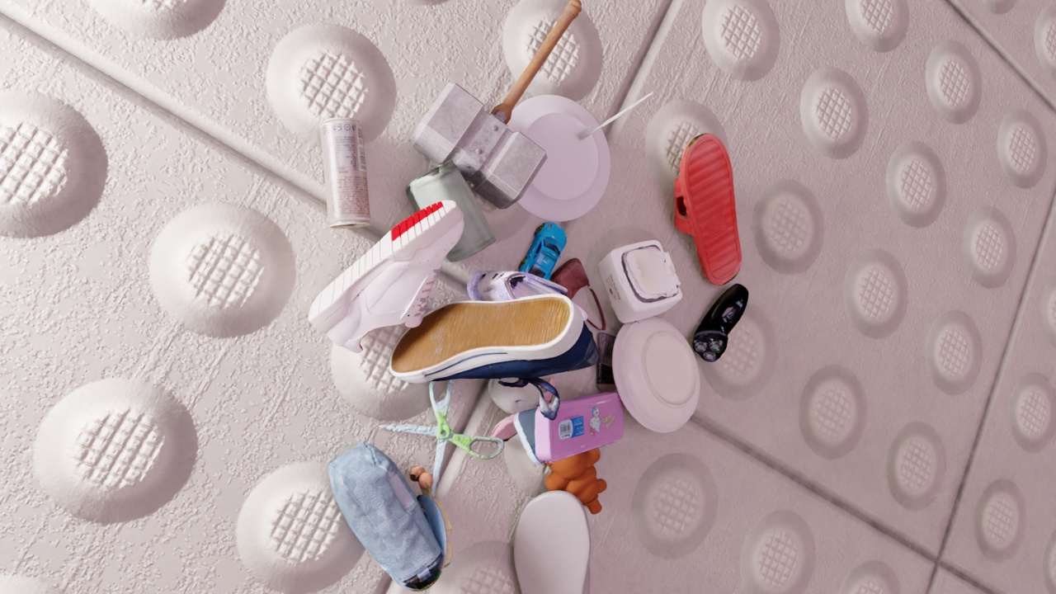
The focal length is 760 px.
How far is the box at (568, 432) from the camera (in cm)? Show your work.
Edge pixels: (520, 441), (623, 415)
Physical size across the line of sight ~ 14.6 cm
Size in pixels = sqrt((623 - 520)**2 + (441 - 415)**2) = 106 px
Depth = focal length * physical size / size in pixels = 760 * 14.6 / 106 = 104.7 cm
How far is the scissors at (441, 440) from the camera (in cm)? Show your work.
Edge pixels: (430, 382), (488, 459)
Physical size across the line of sight ~ 13.1 cm
Size in pixels = sqrt((488 - 430)**2 + (459 - 382)**2) = 96 px
Depth = focal length * physical size / size in pixels = 760 * 13.1 / 96 = 103.7 cm
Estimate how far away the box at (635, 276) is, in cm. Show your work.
Edge pixels: (629, 244), (655, 316)
Physical size across the line of sight ~ 11.4 cm
Size in pixels = sqrt((655 - 629)**2 + (316 - 244)**2) = 77 px
Depth = focal length * physical size / size in pixels = 760 * 11.4 / 77 = 112.5 cm
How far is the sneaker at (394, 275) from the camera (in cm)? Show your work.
Edge pixels: (319, 331), (459, 208)
Physical size across the line of sight ~ 23.5 cm
Size in pixels = sqrt((459 - 319)**2 + (331 - 208)**2) = 186 px
Depth = focal length * physical size / size in pixels = 760 * 23.5 / 186 = 96.0 cm
